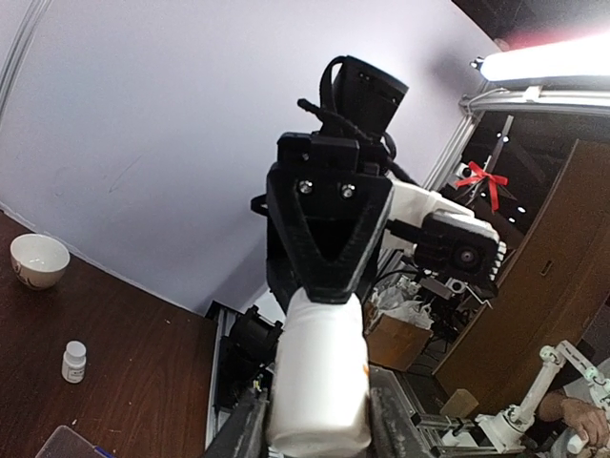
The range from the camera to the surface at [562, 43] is 0.326 meters.
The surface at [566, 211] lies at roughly 2.269 meters from the camera.
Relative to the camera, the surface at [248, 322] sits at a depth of 0.491 meters.
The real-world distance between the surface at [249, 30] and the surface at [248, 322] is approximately 0.564 meters.
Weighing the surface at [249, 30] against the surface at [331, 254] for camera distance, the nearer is the surface at [331, 254].
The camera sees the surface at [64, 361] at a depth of 0.321 meters.
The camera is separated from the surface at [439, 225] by 0.177 meters.
